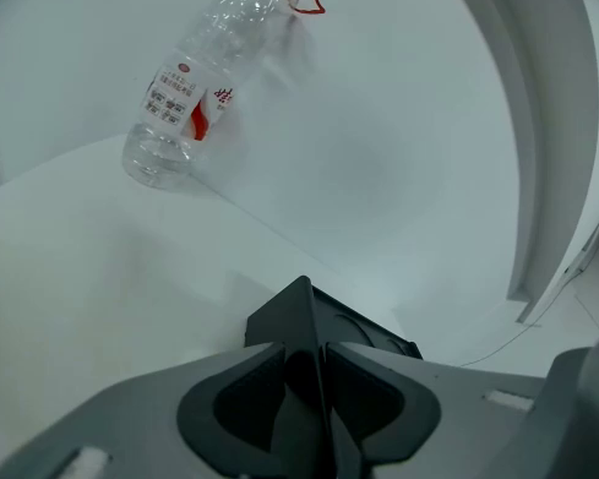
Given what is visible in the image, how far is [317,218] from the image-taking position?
12.85 inches

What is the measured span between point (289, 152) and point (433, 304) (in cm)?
71.3

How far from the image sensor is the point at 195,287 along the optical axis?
0.153m

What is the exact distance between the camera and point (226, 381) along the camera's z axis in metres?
0.052

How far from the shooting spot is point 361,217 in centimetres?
33.6

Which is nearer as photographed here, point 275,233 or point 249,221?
point 249,221

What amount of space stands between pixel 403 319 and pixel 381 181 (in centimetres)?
56.4

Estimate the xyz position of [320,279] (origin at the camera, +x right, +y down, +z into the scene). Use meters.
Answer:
(0.039, 0.075, 0.337)

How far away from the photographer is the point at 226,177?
26.7cm

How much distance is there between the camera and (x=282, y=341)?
0.113 meters

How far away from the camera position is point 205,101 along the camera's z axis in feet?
0.508

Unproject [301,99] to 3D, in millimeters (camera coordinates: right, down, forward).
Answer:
(3, -189, 220)

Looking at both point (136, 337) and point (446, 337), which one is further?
point (446, 337)

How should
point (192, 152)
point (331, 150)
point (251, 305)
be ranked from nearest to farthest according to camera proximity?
point (251, 305)
point (192, 152)
point (331, 150)

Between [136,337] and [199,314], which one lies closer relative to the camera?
[136,337]

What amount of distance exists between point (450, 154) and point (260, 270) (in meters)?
0.386

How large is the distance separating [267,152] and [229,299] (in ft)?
0.674

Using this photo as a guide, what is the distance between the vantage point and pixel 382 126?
247mm

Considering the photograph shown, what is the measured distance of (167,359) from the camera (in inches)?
3.78

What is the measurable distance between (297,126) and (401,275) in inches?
16.70

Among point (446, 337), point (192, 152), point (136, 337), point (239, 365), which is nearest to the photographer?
point (239, 365)

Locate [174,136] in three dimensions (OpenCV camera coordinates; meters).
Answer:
(-0.131, -0.111, 0.163)

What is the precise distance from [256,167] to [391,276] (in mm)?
405
